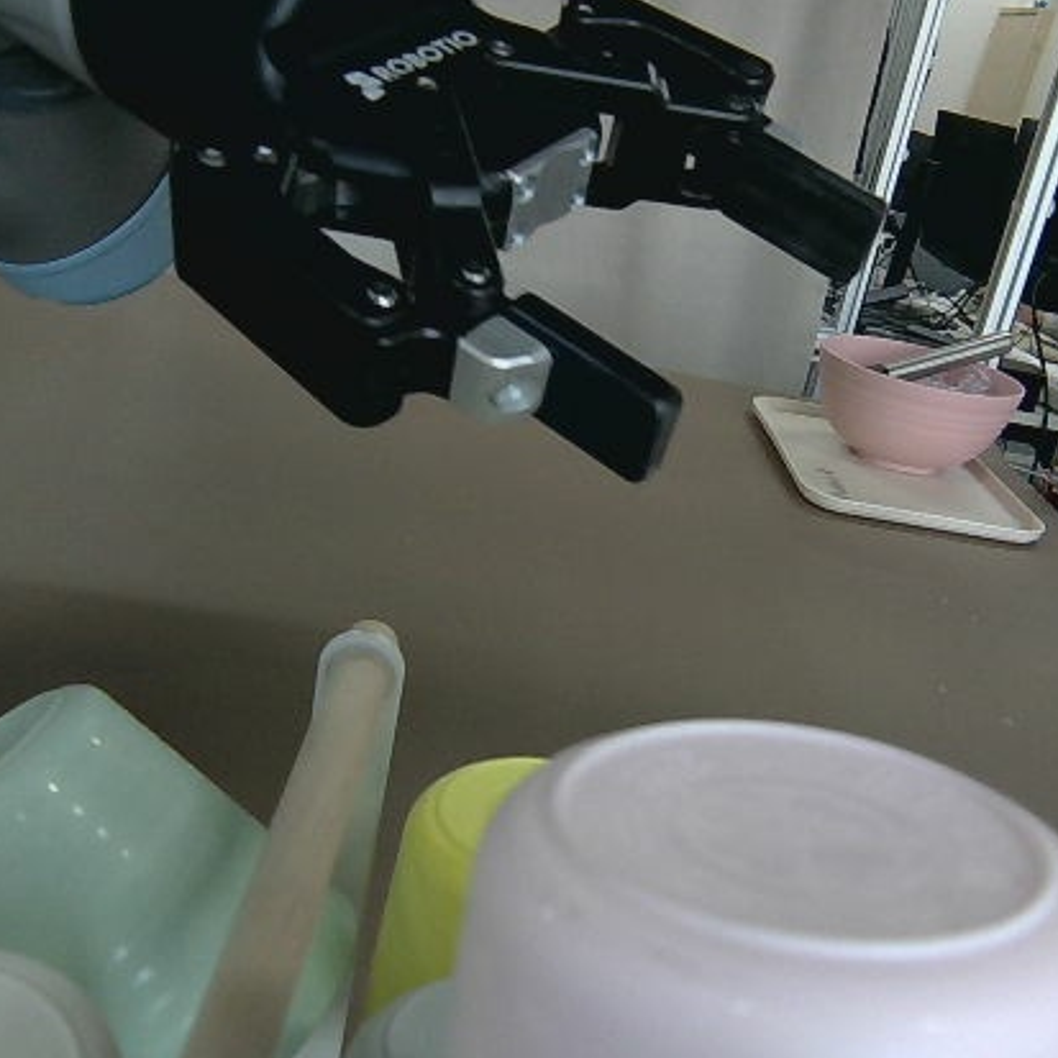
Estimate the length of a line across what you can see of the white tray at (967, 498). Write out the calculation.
Actual span ≈ 25.9 cm
Edge pixels: (773, 440), (1042, 532)
Apparent span = sqrt((1042 - 773)^2 + (532 - 440)^2) = 284 px
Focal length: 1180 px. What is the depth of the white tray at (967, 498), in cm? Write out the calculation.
Distance = focal length * actual span / apparent span = 1180 * 25.9 / 284 = 107.6 cm
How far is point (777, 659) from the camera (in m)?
0.716
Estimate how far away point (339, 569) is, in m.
0.709
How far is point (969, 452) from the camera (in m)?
1.119
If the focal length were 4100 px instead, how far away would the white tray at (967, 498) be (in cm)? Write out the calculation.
Distance = focal length * actual span / apparent span = 4100 * 25.9 / 284 = 373.9 cm
